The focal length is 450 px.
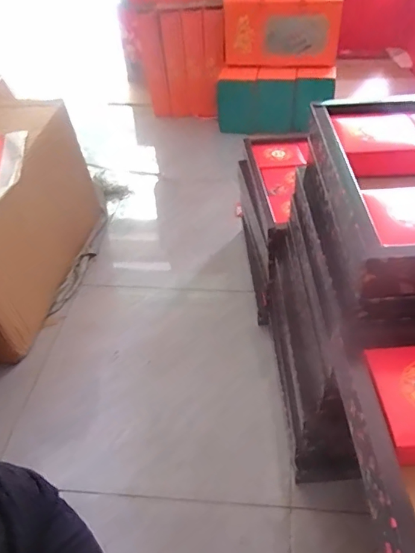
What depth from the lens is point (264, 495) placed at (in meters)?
0.83

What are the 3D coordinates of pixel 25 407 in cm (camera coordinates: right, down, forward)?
(-40.1, 29.2, 99.9)

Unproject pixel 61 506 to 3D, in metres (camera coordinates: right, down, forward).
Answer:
(-0.110, 0.174, 0.330)

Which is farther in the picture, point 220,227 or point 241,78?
point 241,78

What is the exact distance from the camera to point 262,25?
1.96m

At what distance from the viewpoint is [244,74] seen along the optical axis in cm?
202.8

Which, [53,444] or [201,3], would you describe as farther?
[201,3]

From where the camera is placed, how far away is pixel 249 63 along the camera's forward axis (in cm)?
204.8

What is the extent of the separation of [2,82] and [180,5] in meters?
0.85

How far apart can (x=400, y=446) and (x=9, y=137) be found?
3.662 ft

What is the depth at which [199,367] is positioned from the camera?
1079 millimetres

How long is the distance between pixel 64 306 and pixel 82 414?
378 millimetres

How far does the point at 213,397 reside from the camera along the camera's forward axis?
1021 millimetres

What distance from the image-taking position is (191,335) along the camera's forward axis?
1.18 m

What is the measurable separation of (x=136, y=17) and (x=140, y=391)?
1.96 metres

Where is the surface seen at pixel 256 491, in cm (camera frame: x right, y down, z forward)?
(9.4, 41.8, 83.5)

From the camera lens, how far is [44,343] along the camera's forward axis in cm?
115.5

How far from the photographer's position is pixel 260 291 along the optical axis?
3.876 ft

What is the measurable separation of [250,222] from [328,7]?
3.459 feet

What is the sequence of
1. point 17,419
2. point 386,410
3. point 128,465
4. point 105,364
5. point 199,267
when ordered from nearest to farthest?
point 386,410 → point 128,465 → point 17,419 → point 105,364 → point 199,267

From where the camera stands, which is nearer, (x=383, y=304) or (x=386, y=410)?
(x=386, y=410)

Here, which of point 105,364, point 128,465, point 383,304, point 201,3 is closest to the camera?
point 383,304

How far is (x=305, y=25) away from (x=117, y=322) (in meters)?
1.47
